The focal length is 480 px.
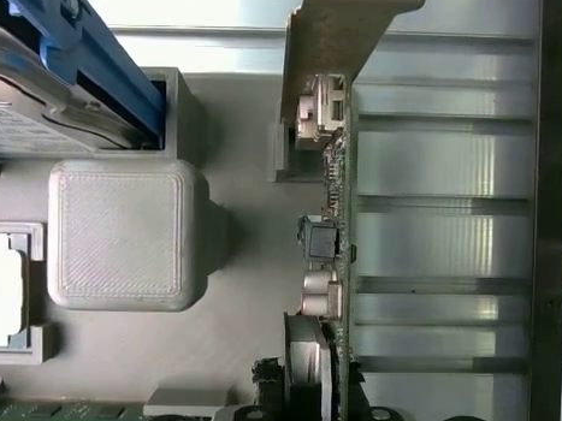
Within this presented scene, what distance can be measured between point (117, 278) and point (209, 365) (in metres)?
0.152

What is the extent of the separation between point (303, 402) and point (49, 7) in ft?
0.340

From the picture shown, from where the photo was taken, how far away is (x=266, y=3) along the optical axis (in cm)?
23.8

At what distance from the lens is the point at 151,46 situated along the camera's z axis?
0.237 metres

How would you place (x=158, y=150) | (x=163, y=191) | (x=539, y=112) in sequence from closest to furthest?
1. (x=163, y=191)
2. (x=158, y=150)
3. (x=539, y=112)

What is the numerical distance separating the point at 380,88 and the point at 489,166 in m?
0.066

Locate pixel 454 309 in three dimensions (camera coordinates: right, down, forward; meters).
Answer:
(0.086, 0.049, 0.231)

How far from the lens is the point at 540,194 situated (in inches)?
8.57

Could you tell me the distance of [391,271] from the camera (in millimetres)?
232

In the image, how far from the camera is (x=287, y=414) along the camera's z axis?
11.6 cm

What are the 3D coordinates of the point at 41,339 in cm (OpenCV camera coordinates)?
(-10.9, 5.9, 21.0)

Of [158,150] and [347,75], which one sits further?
[158,150]

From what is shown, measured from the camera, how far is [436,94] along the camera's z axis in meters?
0.236

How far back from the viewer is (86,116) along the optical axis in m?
0.142

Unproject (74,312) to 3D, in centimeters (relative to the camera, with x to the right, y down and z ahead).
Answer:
(-9.9, 4.9, 22.4)

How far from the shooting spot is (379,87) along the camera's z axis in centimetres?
23.6

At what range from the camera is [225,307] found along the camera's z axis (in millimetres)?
226

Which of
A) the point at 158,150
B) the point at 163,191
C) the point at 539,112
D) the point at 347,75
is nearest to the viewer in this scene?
the point at 163,191

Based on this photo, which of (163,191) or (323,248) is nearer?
(163,191)

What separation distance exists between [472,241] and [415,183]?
0.040 m

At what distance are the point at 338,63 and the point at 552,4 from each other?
0.152 meters

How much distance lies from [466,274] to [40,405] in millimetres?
213
